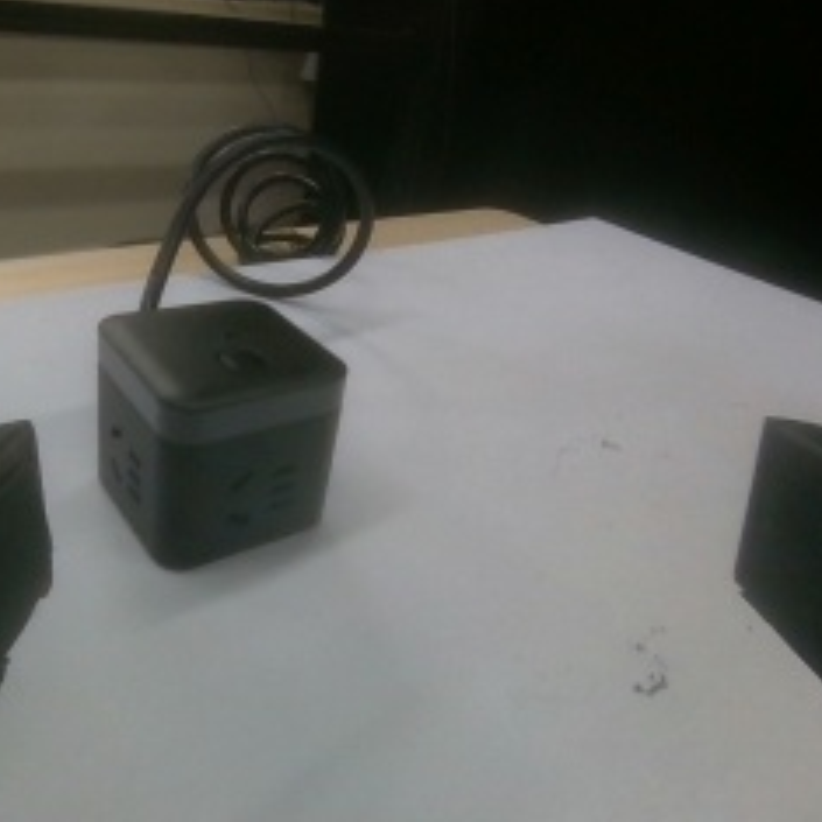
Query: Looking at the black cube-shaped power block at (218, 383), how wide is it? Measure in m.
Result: 0.071 m
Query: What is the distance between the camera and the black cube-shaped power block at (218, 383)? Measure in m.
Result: 0.206 m
